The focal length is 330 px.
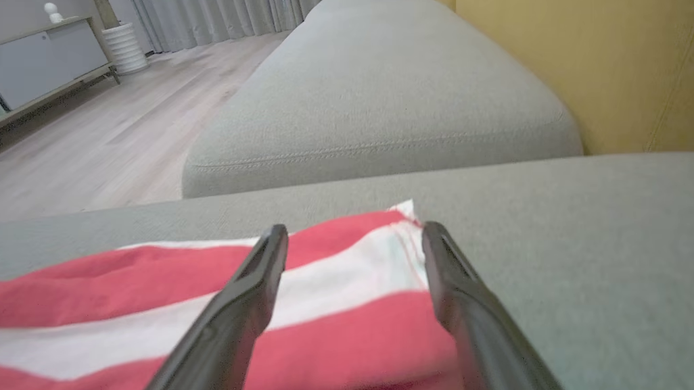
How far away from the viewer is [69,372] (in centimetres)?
13.5

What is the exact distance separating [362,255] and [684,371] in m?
0.140

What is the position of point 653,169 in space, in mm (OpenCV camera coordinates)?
(237, -20, 249)

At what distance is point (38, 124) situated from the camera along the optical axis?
2.101 m

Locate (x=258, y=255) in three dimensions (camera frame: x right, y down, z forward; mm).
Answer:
(-25, 17, 94)

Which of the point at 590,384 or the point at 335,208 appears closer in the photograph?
the point at 590,384

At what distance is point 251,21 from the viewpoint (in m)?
3.269

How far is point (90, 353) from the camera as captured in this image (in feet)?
0.474

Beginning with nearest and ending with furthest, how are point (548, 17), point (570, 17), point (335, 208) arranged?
point (335, 208), point (570, 17), point (548, 17)

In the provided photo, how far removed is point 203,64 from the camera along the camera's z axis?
2.628 m

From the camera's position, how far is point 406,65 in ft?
1.796

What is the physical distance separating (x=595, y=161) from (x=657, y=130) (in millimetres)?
156

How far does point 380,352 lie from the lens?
0.118 meters

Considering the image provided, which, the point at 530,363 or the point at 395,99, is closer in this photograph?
the point at 530,363

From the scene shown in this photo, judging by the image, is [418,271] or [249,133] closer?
[418,271]

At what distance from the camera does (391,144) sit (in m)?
0.412

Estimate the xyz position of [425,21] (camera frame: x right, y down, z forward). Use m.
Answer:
(0.192, -0.425, 0.827)

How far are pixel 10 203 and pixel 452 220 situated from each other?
5.596 feet

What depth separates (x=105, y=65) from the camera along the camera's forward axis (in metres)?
2.479

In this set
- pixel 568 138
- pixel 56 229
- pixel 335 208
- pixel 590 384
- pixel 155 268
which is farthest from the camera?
pixel 568 138

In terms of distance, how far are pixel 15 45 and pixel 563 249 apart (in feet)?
8.950

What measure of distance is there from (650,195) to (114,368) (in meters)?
0.322

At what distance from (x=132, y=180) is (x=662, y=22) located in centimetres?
142.1
